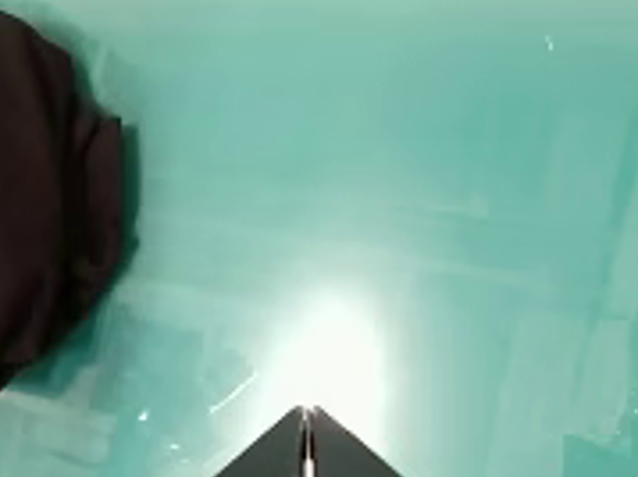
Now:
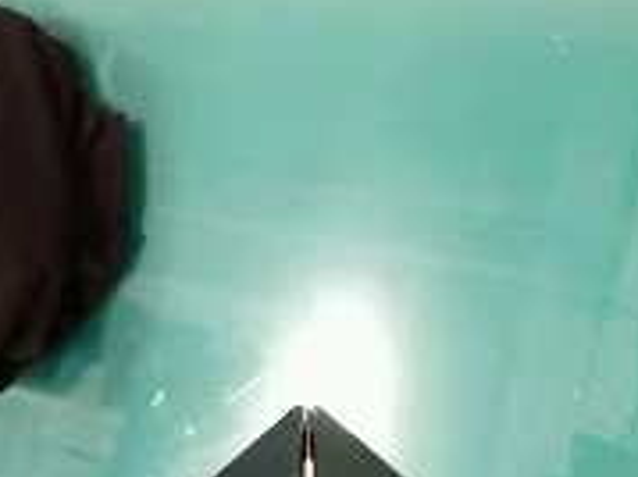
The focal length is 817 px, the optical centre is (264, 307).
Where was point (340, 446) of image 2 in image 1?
on the gripper
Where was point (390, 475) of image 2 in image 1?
on the gripper
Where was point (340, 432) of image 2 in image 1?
on the gripper
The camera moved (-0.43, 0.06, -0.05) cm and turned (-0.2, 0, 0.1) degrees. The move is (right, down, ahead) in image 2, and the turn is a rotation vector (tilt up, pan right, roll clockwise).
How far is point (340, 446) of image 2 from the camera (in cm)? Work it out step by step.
Match in image 1: it moves with the camera, so can't triangulate
Depth ≈ 14.2 cm
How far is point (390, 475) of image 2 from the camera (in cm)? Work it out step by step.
Match in image 1: it moves with the camera, so can't triangulate
Depth ≈ 13.0 cm
